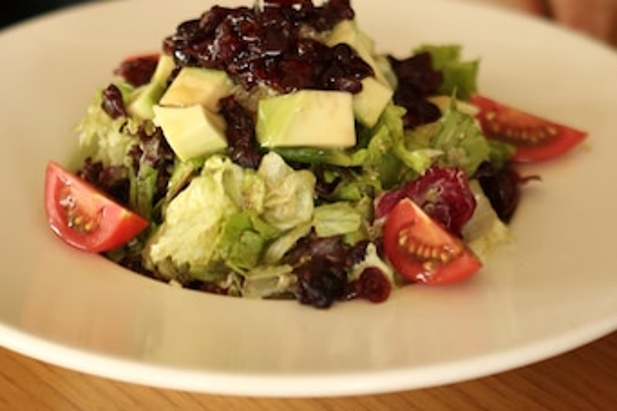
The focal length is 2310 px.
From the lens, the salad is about 26.1 in away.
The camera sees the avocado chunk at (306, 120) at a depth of 25.9 in.
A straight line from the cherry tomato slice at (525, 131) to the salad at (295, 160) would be 3.5 in long.
